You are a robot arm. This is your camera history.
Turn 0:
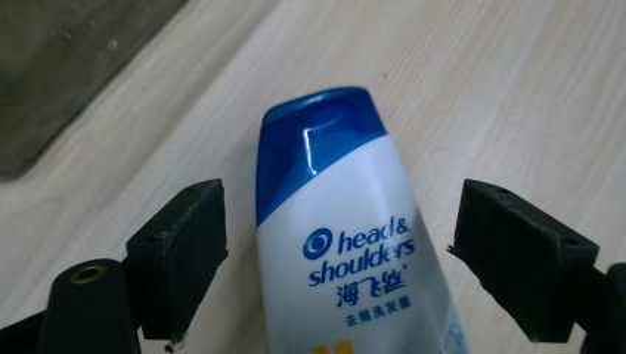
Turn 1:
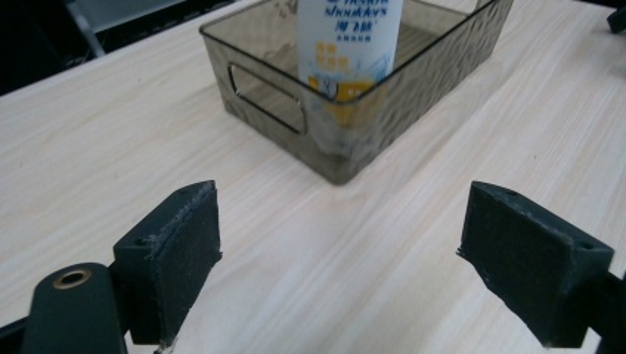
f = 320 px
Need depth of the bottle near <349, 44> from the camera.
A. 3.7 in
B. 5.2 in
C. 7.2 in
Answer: C
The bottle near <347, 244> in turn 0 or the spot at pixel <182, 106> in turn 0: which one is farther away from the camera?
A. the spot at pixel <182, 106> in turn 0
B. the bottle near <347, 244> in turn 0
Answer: A
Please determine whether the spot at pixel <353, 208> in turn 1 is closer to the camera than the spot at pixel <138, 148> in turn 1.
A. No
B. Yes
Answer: B
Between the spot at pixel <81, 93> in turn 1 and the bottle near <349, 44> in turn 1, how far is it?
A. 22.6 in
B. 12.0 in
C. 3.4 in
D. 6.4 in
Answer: B
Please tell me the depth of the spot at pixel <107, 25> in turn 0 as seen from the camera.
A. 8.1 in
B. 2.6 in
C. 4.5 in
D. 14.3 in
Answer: C
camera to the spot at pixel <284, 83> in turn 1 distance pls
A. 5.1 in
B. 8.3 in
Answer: B
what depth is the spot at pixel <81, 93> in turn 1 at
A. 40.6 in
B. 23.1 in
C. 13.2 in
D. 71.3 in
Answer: C
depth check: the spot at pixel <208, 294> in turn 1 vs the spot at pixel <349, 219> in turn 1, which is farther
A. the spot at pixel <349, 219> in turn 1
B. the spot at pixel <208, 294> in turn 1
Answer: A
